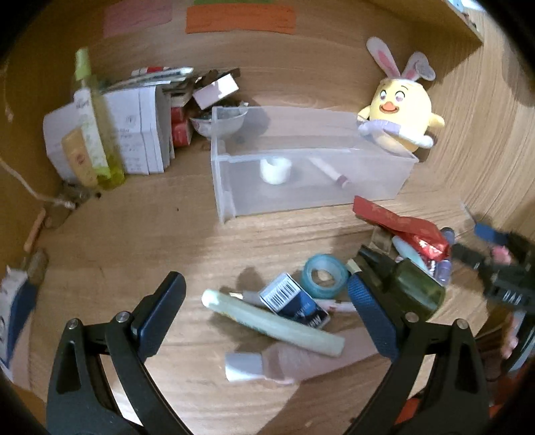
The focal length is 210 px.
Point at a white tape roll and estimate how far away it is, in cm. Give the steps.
Location: (276, 169)
Edges: (260, 170), (290, 170)
Size in the image = 290 - 260 = 30 px
Actual size ≈ 2.9 cm
Distance from the camera = focal length · actual size / size in the image = 210 · 2.9 / 30 = 20.3 cm
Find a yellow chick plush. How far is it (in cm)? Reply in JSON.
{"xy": [400, 107], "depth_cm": 30.4}
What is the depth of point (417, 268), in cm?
13.6
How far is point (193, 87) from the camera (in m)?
0.277
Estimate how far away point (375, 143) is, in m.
0.293
